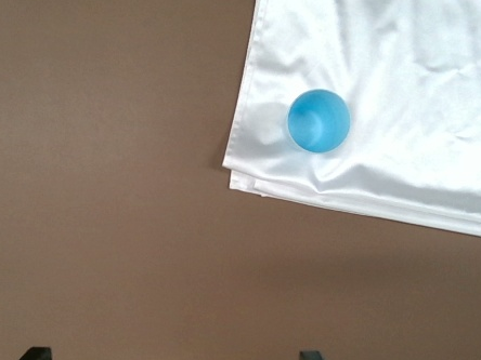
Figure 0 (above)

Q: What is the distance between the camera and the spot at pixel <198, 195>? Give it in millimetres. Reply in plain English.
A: Estimated at 588 mm.
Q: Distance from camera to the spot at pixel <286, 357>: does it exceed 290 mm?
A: Yes.
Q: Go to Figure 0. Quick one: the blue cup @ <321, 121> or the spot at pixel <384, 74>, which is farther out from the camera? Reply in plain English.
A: The spot at pixel <384, 74> lies farther out.
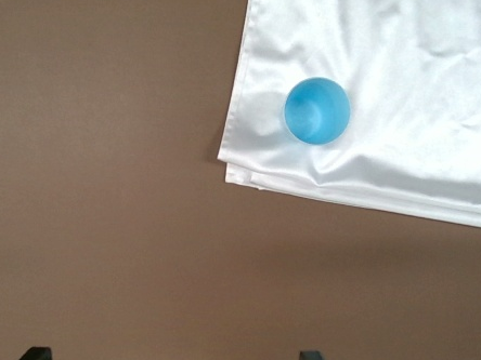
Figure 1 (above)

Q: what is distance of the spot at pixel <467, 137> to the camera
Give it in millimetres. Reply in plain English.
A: Maybe 581 mm.
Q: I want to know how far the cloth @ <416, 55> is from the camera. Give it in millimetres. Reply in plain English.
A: The cloth @ <416, 55> sits about 569 mm away.
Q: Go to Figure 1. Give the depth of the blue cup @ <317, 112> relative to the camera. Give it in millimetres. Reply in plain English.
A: Maybe 497 mm.
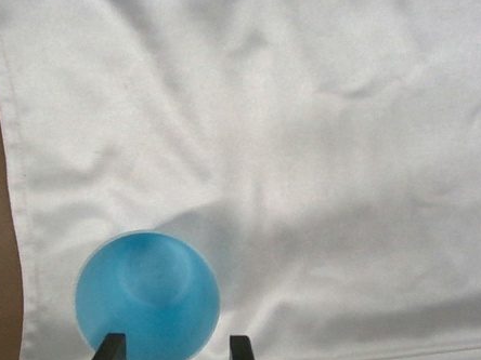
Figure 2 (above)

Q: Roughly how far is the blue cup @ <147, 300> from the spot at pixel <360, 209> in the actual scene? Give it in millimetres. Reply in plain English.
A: Best guess: 167 mm.
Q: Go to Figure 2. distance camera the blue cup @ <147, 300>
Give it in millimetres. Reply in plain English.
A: Estimated at 228 mm.
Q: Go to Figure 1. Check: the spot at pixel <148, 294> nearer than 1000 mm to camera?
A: Yes.
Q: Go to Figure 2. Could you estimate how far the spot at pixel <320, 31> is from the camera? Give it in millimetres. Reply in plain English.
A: Estimated at 306 mm.
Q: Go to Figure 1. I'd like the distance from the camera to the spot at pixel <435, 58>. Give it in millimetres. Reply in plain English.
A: 571 mm.
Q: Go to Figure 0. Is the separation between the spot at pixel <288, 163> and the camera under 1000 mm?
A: Yes.
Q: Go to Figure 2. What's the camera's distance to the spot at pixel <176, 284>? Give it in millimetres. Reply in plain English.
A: Depth: 232 mm.
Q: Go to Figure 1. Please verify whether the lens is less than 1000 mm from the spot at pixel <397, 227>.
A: Yes.
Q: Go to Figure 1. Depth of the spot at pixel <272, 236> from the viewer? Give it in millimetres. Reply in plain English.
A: Approximately 578 mm.
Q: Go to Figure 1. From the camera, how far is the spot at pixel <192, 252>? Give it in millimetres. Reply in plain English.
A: Roughly 574 mm.
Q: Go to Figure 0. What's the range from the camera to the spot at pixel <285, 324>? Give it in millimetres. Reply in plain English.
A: 603 mm from the camera.
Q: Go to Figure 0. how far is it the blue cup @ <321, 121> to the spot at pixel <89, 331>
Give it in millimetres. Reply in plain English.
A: Close to 437 mm.
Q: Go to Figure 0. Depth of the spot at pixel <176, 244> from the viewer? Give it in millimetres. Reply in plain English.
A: Somewhere near 589 mm.
